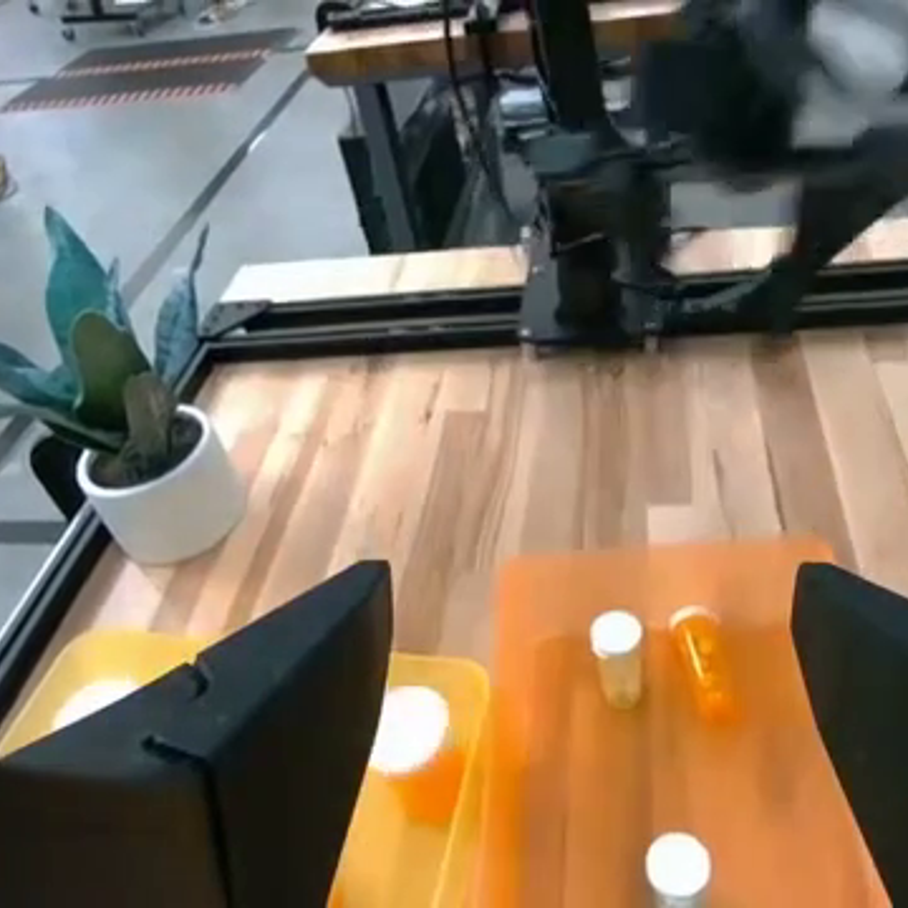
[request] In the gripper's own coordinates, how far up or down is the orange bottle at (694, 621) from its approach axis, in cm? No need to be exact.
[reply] 20 cm down.
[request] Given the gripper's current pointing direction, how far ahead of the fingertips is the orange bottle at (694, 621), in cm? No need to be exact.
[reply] 33 cm.
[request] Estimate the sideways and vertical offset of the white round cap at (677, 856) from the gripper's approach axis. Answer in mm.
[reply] 50 mm to the right, 222 mm down.
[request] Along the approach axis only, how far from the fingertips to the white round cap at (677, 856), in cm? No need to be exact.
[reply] 17 cm.
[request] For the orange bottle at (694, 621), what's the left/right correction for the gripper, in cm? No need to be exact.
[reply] 8 cm to the right.
